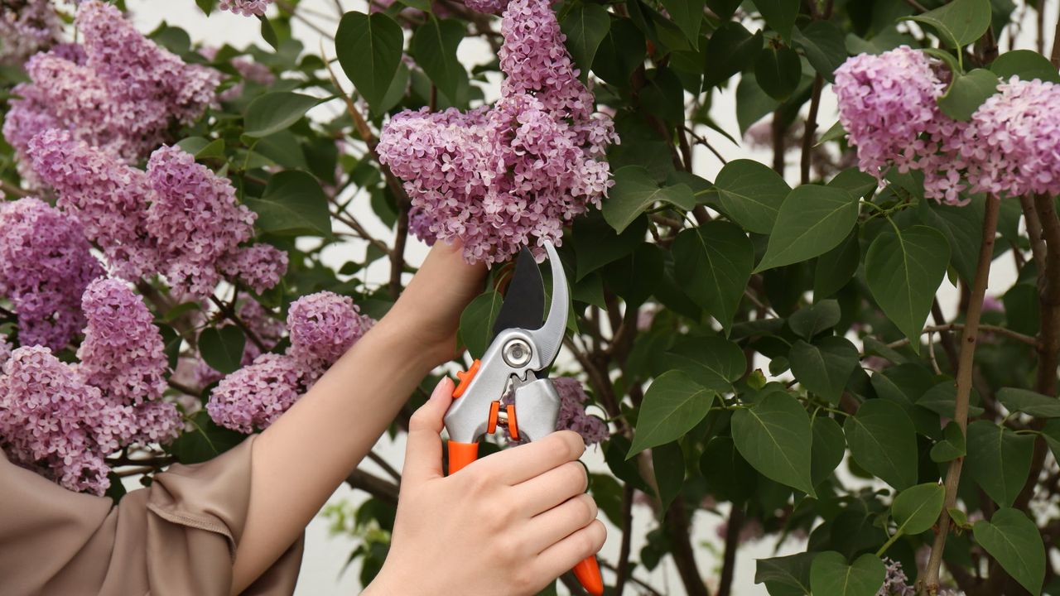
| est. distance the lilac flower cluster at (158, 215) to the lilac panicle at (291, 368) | 13.8 cm |
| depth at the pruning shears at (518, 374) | 84.3 cm |
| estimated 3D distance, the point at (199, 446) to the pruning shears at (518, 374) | 33.2 cm |
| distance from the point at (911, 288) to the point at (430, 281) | 31.5 cm |
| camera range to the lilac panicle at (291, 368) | 103.9 cm |
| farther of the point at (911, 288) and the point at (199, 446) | the point at (199, 446) |
